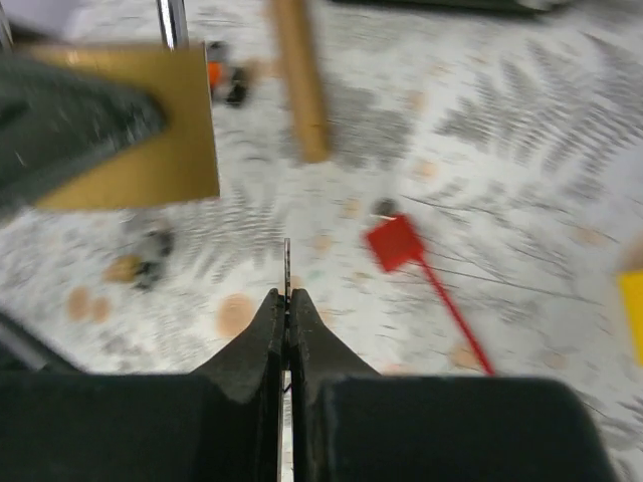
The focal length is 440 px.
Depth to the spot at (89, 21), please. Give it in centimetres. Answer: about 58.9cm
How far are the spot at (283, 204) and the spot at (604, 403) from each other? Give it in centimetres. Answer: about 25.3cm
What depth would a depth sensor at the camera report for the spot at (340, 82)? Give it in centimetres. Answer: about 37.4cm
